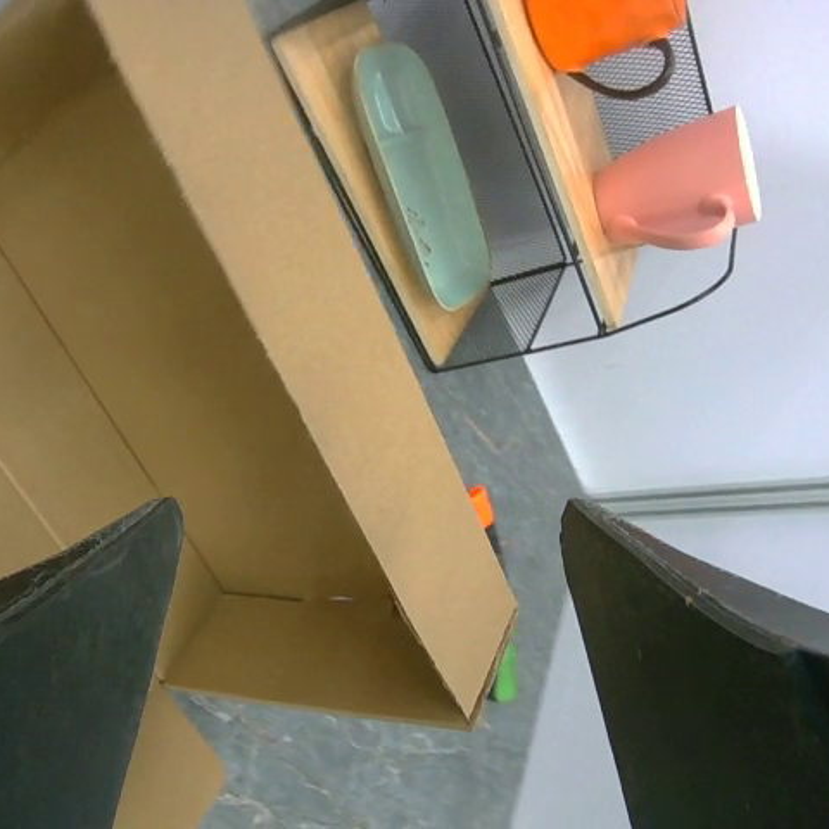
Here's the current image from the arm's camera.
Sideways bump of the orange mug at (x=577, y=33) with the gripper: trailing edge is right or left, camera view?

left

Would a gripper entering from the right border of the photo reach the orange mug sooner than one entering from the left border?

yes

